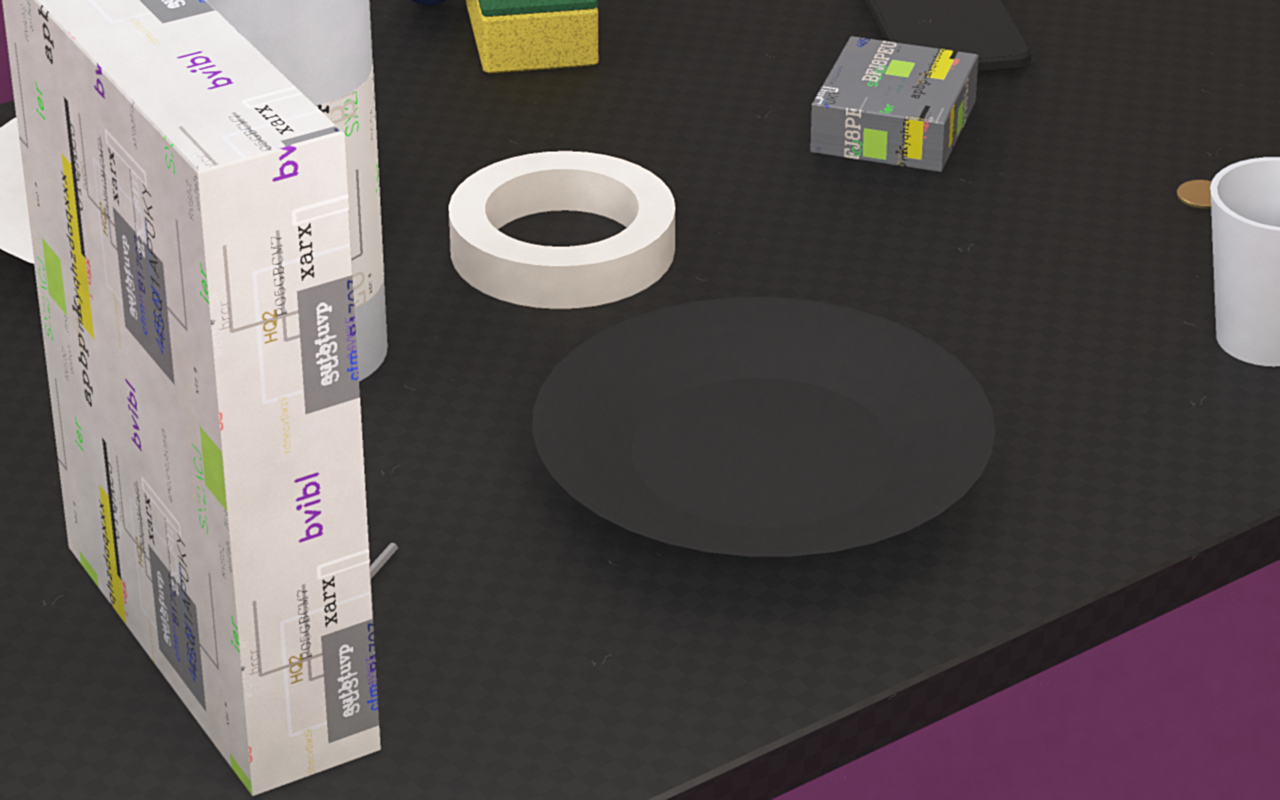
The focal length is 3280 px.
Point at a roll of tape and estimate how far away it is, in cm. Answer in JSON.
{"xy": [562, 266], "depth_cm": 156.8}
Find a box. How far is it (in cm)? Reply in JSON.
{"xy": [204, 366], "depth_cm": 118.2}
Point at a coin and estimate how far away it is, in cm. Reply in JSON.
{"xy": [1196, 193], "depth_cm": 166.7}
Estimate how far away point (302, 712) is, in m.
1.27
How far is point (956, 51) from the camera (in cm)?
173.8
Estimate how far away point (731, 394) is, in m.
1.51
